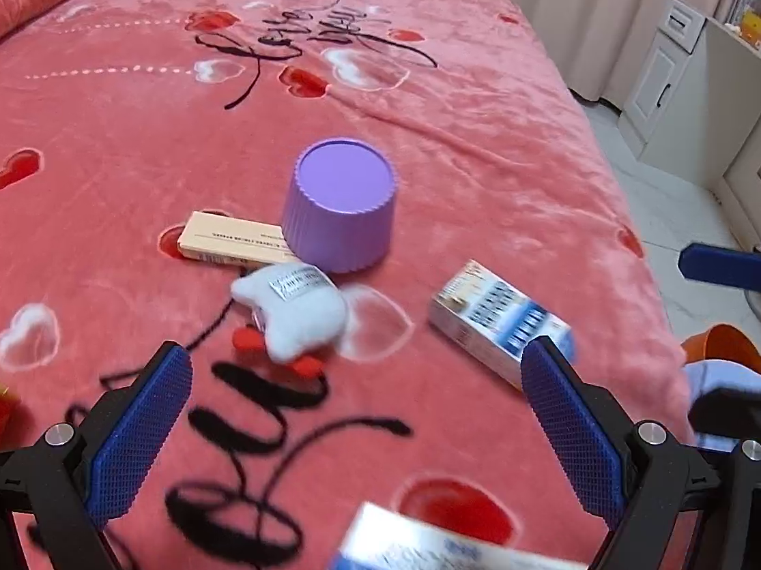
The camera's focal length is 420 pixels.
**If one sentence says the small blue-and-white box at (501, 323) is not left of centre and another says the small blue-and-white box at (501, 323) is not right of centre, which sentence is wrong, the second or the first?**
The second

**If someone accidentally deleted half the image and the tan slim box at (231, 238) survived, which half went, right or left?**
Right

**If your eyes travel up the frame, which of the upturned purple cup or the white crumpled wad is the final one they meet?**
The upturned purple cup

